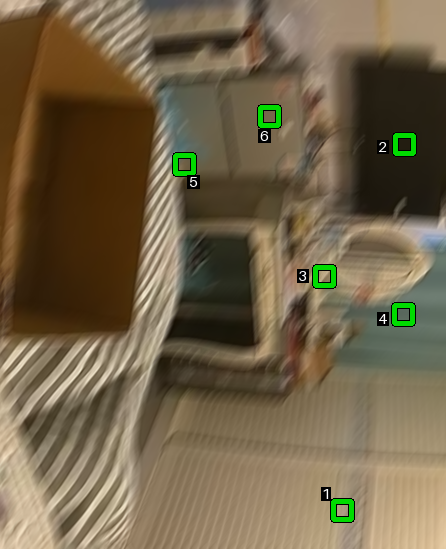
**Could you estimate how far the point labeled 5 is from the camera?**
roughly 2.01 meters

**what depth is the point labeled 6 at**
roughly 1.83 meters

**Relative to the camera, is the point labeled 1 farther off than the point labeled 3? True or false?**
false

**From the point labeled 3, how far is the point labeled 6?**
roughly 0.96 meters

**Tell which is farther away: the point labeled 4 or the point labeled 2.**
the point labeled 4

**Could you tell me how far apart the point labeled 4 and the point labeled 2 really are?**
roughly 0.92 meters

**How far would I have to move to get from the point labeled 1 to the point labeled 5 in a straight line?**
roughly 1.68 meters

